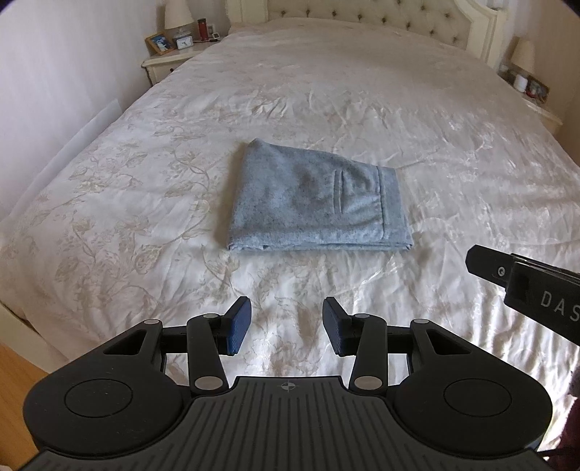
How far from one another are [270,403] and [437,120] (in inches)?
32.59

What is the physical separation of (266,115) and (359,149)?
0.264 metres

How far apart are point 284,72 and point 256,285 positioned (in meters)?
0.795

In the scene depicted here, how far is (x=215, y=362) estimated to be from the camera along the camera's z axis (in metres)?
0.070

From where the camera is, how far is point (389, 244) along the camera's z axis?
1.317 ft

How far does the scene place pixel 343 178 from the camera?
1.595 ft

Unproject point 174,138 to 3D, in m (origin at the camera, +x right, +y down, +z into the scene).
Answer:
(-0.288, -0.261, 0.590)

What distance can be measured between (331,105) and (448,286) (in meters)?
0.551

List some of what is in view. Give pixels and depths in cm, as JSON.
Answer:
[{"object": "folded pants", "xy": [315, 199], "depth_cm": 45.9}]

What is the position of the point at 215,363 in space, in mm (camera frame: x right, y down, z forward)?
(-21, 35, 70)

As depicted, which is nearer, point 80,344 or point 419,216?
point 80,344

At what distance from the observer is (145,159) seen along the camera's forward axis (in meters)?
0.549

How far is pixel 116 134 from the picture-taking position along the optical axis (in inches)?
24.39

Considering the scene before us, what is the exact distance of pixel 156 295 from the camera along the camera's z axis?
1.203 ft

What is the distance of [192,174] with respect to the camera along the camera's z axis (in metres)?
0.509

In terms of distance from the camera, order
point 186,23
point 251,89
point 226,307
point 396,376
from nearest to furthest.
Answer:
point 396,376 → point 226,307 → point 251,89 → point 186,23

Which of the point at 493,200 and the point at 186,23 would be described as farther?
the point at 186,23

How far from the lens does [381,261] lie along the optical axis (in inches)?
15.14
